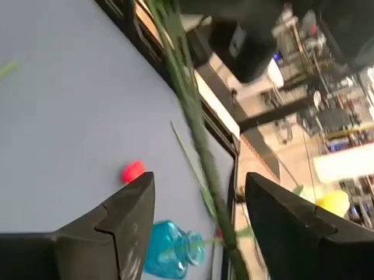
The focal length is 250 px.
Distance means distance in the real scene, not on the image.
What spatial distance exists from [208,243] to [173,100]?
37.4 cm

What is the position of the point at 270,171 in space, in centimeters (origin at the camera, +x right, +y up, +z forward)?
(120.3, -45.6, 367.4)

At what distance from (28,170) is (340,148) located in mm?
4592

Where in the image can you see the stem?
[189, 116]

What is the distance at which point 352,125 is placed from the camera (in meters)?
3.928

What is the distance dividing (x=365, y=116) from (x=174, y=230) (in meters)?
4.389

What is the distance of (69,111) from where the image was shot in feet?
1.331

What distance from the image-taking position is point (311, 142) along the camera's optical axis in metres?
4.274

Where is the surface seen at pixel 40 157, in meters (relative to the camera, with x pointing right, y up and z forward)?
(-0.204, -0.024, 0.341)

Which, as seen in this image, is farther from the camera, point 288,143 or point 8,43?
point 288,143

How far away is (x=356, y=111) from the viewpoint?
388.1cm

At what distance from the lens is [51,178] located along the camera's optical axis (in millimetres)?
343

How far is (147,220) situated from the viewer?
0.088 metres

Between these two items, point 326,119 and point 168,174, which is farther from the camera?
point 326,119

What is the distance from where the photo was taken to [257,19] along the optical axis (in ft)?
0.488

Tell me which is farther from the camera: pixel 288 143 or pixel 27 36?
pixel 288 143

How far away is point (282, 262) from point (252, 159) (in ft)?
10.876

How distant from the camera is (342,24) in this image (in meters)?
0.166
